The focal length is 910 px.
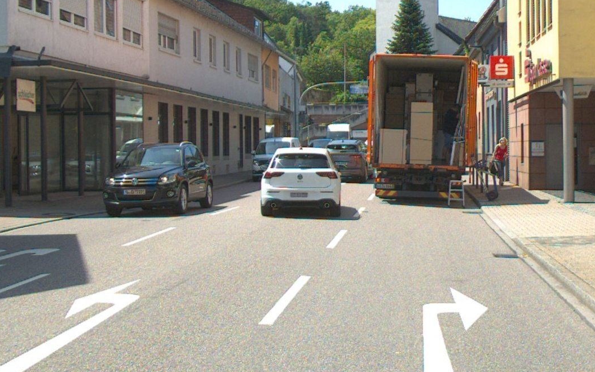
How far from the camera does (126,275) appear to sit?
443 inches

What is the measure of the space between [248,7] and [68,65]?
27835 mm

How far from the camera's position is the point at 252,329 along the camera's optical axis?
7.91 metres

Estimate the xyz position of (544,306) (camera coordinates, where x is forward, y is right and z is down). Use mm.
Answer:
(8989, 2466, 1151)

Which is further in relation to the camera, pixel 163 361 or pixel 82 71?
pixel 82 71

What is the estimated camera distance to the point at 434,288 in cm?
1007

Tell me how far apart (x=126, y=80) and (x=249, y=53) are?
22.3 m

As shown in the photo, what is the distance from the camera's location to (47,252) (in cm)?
1456

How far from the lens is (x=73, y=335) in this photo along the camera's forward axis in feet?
25.4

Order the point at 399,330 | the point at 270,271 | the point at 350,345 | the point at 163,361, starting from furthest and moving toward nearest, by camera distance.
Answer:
the point at 270,271 → the point at 399,330 → the point at 350,345 → the point at 163,361

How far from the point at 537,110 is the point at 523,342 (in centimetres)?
2262

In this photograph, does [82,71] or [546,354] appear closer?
[546,354]

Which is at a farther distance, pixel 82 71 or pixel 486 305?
pixel 82 71

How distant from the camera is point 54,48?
25299mm

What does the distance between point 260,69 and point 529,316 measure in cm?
4388

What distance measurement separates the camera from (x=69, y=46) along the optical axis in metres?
26.2

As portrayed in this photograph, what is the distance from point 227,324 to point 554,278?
4.82 m

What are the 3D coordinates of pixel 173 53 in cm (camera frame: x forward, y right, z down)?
(3644, -490, -503)

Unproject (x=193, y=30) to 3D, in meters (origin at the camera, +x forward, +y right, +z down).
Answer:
(38.76, -4.39, -6.28)

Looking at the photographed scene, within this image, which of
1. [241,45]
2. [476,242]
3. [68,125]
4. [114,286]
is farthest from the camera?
[241,45]

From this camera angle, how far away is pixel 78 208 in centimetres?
2435

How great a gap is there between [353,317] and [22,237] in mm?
10318

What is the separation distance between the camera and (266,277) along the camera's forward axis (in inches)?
428
